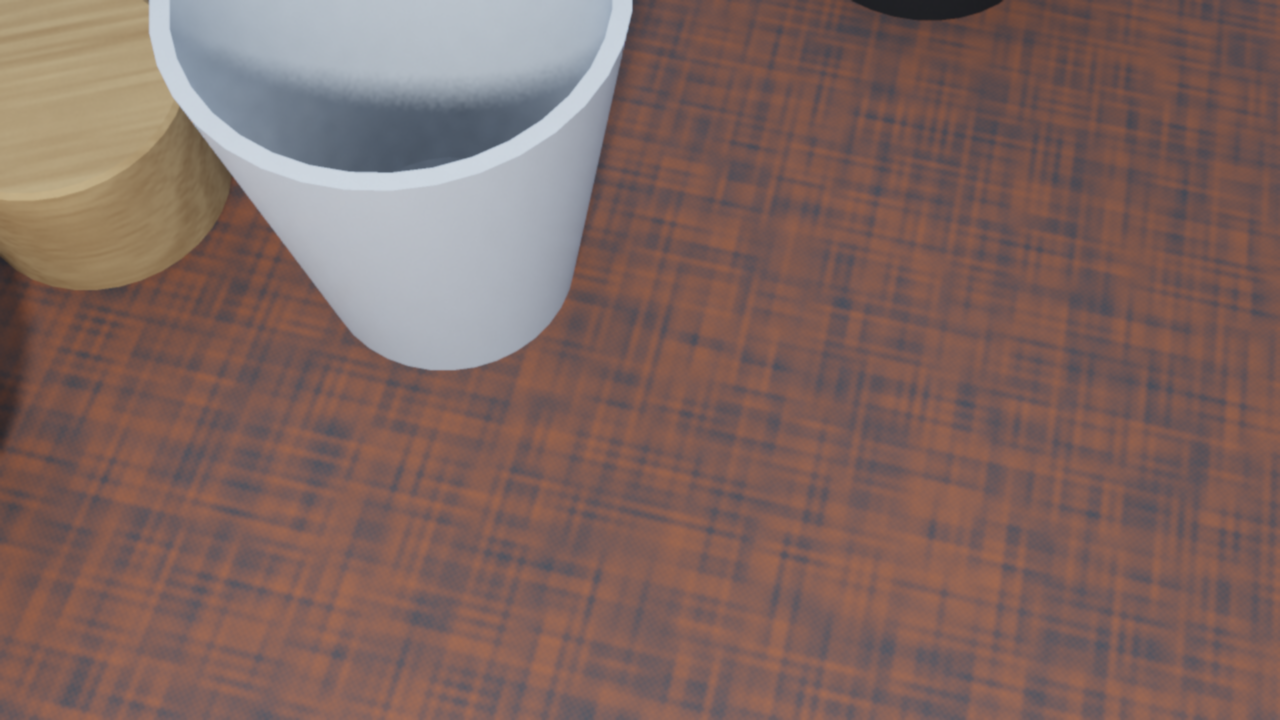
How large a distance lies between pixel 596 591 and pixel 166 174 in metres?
0.12

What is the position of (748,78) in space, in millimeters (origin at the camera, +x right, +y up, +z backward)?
(25, 64, -301)

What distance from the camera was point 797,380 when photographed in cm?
26.8

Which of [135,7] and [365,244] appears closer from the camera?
[365,244]

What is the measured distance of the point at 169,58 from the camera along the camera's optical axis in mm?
199

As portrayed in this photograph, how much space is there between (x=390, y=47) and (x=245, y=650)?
0.383 ft

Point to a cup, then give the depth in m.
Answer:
(402, 108), 0.271 m

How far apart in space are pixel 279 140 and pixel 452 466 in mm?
69

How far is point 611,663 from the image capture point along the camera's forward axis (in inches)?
9.51

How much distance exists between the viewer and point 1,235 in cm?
25.7

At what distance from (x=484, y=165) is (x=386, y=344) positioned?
76mm

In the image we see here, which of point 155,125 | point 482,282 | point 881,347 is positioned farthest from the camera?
point 881,347

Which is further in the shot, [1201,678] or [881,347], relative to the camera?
[881,347]

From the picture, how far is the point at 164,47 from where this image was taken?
200 millimetres

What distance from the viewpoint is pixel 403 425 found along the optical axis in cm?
26.2

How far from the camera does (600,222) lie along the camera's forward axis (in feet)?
0.93

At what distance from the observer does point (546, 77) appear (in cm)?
25.3

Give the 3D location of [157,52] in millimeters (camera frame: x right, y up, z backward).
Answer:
(-72, 46, -199)
